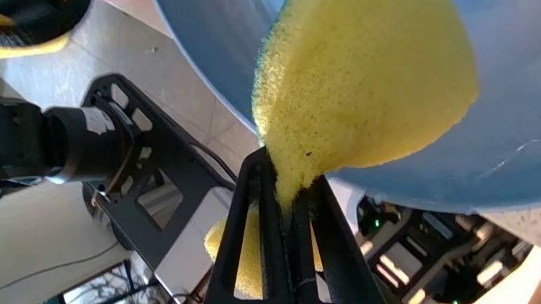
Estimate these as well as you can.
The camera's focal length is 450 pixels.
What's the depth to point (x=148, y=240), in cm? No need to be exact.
52 cm
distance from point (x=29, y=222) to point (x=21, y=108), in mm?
1607 mm
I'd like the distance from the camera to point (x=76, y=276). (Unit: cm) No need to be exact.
166 cm
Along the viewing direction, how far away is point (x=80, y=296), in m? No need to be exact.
2.02 m
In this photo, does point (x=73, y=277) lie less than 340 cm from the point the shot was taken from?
yep
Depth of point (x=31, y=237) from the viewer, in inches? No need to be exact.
67 in
